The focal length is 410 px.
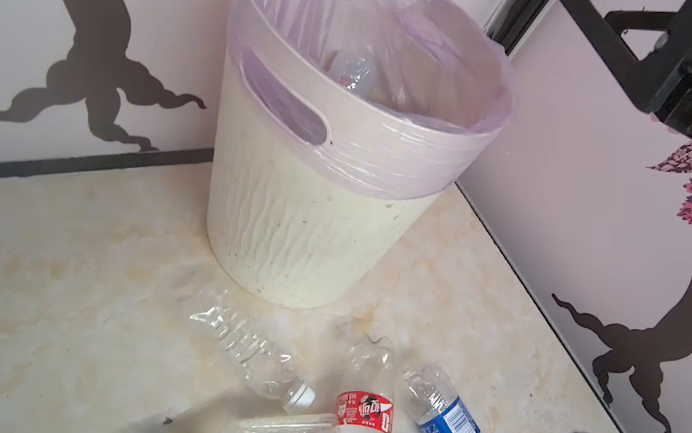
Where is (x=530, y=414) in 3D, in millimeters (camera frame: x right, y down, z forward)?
(254, 254, 547)

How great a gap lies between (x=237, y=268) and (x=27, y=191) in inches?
9.31

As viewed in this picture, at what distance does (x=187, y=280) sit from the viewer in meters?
0.47

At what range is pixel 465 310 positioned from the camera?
0.61 meters

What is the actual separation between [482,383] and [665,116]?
417 millimetres

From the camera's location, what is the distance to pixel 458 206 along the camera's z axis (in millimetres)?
749

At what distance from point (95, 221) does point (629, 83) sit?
50.2 centimetres

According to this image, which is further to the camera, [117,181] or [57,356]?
[117,181]

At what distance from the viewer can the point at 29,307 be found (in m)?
0.40

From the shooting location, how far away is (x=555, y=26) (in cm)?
66.7

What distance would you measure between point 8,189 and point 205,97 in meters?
0.24

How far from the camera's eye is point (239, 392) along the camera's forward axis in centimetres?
42.5

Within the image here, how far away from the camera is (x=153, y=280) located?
458 millimetres

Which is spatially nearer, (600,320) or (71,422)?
(71,422)

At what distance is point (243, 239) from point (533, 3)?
0.59m

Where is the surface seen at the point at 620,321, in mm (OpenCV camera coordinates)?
(443, 159, 639)

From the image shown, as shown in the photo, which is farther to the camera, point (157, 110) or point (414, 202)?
point (157, 110)

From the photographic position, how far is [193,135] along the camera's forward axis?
0.60 m

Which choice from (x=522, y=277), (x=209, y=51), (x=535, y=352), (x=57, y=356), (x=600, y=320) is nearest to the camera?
(x=57, y=356)

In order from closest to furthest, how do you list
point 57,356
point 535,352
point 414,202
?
point 414,202 → point 57,356 → point 535,352

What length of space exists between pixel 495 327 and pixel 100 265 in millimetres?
528

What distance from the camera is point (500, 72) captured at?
1.265 ft

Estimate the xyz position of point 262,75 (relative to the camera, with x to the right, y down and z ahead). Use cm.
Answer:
(-5.9, -9.4, 30.0)
